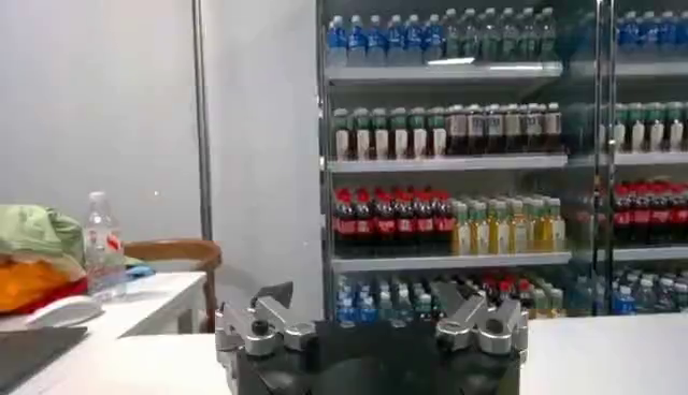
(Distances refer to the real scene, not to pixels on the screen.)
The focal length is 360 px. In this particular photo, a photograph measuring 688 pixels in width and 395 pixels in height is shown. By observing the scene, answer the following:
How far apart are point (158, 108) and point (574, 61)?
189.9cm

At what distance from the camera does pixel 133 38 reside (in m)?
1.829

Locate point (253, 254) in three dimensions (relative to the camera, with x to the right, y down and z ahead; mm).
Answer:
(-489, 282, 1885)

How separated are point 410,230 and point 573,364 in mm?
869

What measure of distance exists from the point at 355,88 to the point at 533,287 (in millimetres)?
1069

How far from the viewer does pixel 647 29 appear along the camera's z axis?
4.457ft

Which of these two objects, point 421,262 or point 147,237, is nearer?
point 421,262

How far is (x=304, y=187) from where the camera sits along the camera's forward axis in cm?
185.4

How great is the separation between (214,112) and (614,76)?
1.727 m

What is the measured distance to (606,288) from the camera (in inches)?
47.99

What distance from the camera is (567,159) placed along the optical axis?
133.3 cm

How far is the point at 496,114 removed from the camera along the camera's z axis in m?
1.337

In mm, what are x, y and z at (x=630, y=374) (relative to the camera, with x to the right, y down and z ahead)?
(340, 206, 420)

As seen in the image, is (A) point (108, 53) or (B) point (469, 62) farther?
(A) point (108, 53)

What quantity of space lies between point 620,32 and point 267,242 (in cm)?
178.4

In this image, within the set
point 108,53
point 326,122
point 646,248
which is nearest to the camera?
point 326,122

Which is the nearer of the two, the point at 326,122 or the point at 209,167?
the point at 326,122

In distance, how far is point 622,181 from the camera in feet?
5.256

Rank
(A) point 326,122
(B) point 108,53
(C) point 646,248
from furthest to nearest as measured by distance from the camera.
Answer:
(B) point 108,53
(C) point 646,248
(A) point 326,122

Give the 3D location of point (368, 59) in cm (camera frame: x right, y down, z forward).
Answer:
(8.7, -54.1, 134.4)

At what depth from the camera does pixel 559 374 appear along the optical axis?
1.392 ft

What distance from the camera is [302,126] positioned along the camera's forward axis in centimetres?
184.2

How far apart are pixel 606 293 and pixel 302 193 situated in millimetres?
1347
